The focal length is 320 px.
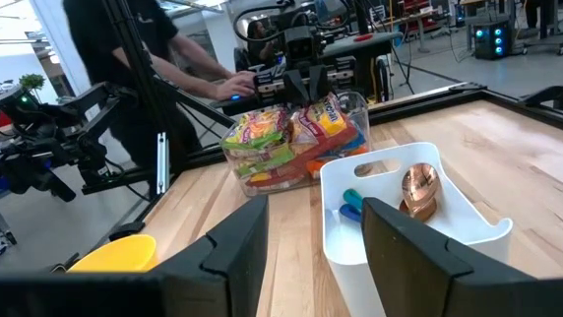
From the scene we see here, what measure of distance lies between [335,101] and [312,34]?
0.122 metres

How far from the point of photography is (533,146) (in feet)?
1.530

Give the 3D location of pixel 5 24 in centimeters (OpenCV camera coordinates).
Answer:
(-331.5, -161.5, 386.5)

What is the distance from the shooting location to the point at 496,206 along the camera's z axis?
0.369m

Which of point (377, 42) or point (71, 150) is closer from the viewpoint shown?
point (71, 150)

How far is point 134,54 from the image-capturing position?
2.310ft

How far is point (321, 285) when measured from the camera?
33.3 cm

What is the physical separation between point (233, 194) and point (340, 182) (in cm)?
25.3

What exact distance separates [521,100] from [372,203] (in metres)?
0.641

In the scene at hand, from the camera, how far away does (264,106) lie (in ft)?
1.963

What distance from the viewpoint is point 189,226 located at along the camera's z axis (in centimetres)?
52.6

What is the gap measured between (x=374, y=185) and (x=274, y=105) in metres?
0.268

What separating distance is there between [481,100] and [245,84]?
2.552 feet

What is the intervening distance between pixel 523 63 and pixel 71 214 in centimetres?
521.6

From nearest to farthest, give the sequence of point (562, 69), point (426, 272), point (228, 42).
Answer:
1. point (426, 272)
2. point (562, 69)
3. point (228, 42)

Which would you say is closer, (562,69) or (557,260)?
(557,260)

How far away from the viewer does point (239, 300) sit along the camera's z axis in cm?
6.9

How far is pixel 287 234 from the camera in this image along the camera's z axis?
1.417 feet

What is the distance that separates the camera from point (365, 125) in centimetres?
51.3

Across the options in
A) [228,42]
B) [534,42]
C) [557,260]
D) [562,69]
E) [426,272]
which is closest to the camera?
[426,272]

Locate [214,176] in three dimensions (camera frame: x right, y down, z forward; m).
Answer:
(-0.149, 0.040, 0.713)

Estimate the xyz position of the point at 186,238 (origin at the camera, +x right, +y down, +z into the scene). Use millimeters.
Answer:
(-145, 122, 492)

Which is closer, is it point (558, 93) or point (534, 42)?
point (558, 93)
